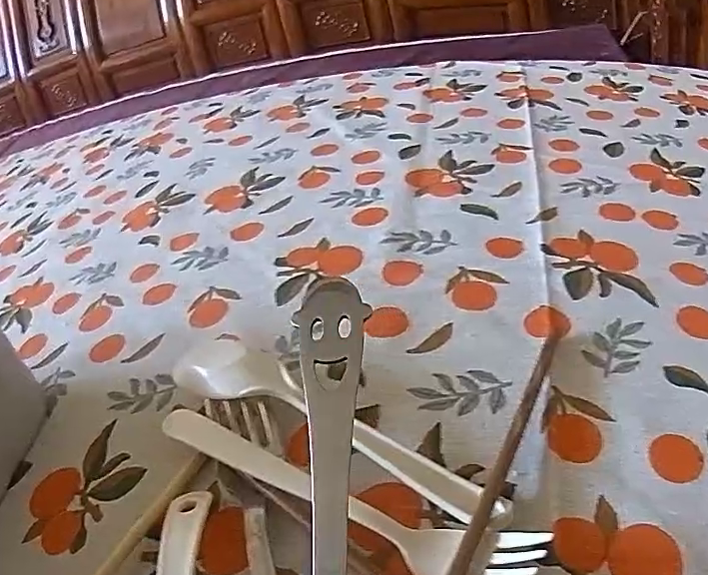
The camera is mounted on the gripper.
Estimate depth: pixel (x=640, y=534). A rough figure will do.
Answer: Roughly 17 cm.
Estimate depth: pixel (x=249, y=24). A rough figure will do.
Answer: Roughly 124 cm.
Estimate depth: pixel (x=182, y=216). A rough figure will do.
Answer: Roughly 41 cm.
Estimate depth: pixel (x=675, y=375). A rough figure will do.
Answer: Roughly 22 cm.
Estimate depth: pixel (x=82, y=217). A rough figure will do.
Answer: Roughly 46 cm.
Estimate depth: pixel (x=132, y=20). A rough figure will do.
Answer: Roughly 128 cm.
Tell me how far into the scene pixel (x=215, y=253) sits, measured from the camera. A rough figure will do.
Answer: The depth is 36 cm.
